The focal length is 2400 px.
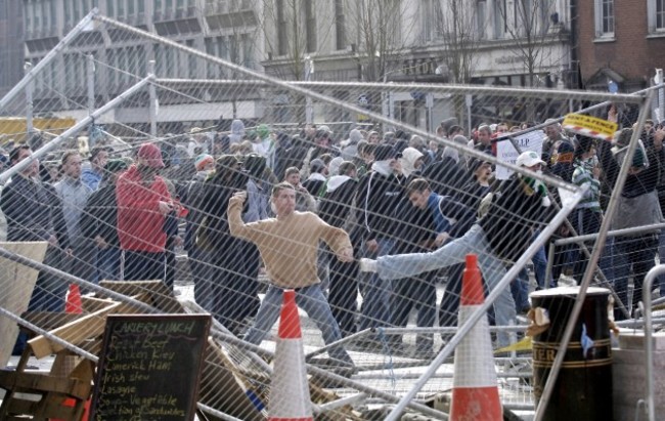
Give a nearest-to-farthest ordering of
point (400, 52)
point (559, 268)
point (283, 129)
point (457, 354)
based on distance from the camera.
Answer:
point (457, 354), point (283, 129), point (559, 268), point (400, 52)

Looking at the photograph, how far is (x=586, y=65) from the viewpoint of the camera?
260 ft

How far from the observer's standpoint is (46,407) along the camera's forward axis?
14.0 metres

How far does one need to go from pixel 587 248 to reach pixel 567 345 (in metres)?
6.97

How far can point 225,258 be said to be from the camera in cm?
1794

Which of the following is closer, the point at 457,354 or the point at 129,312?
the point at 457,354

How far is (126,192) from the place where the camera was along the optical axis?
18.0 meters

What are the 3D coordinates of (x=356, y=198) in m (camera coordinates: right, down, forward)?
(0.17, -0.09, 16.89)

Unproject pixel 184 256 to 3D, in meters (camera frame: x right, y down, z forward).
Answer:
(-1.14, 0.35, 18.45)

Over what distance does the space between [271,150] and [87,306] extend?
1527mm

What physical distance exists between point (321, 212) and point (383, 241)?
6.43 feet

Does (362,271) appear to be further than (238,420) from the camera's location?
Yes

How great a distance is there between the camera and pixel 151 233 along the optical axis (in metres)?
18.8

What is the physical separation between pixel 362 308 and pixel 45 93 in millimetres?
2685

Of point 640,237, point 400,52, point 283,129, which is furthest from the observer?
point 400,52

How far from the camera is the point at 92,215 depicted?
60.3 feet

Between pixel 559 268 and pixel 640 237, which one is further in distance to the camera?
pixel 640 237

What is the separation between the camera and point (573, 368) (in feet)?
41.9

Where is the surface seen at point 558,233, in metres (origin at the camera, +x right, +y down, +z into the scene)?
(1.96, 0.20, 20.88)

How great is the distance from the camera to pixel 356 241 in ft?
54.8

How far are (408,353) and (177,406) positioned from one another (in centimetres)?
384

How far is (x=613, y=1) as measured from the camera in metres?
79.3

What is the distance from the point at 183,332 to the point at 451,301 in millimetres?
4156
